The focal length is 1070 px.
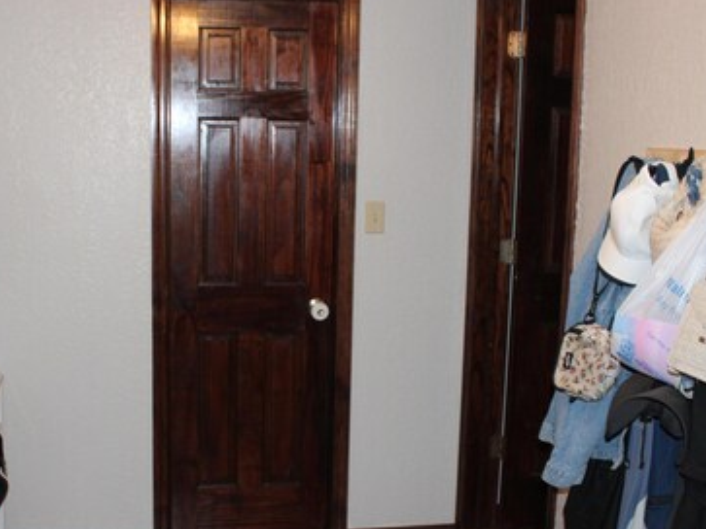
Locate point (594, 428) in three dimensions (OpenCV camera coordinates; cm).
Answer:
(56, 38, 252)

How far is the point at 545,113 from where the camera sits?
13.2 feet

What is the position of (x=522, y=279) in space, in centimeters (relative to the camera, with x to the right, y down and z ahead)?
(64, 6, 410)

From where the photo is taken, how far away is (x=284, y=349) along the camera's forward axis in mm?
3981

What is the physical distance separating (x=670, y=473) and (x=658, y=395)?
10.5 inches

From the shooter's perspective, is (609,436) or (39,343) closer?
(609,436)

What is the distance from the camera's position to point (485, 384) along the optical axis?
410 centimetres

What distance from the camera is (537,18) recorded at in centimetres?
394

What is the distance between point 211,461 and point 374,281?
915mm

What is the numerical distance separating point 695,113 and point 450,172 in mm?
1543

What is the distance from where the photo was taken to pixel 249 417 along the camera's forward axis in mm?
3989

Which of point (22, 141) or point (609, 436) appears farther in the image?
point (22, 141)

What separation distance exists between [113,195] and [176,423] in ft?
2.86

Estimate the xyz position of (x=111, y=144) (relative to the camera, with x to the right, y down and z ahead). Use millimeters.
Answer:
(-844, -419, 3731)

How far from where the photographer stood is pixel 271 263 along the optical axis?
3.92m

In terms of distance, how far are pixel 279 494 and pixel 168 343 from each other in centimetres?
73

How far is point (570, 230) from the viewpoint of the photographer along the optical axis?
314 cm

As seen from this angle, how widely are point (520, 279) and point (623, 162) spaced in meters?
1.30

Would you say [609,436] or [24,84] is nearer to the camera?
[609,436]

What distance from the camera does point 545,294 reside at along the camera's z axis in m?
4.12

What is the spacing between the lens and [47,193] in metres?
3.72
